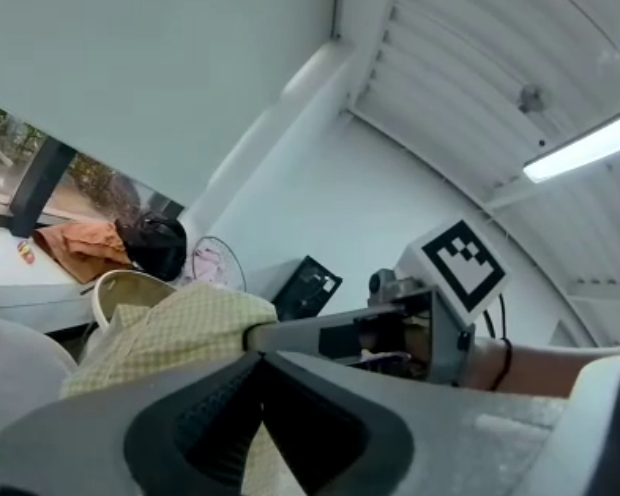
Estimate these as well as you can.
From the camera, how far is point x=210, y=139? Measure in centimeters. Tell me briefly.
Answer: About 119 cm from the camera.
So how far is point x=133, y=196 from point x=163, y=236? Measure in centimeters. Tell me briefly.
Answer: I get 47 cm.
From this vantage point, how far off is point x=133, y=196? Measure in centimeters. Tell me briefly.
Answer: It's roughly 122 cm from the lens.
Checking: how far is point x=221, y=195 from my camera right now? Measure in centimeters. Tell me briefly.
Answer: Around 147 cm.
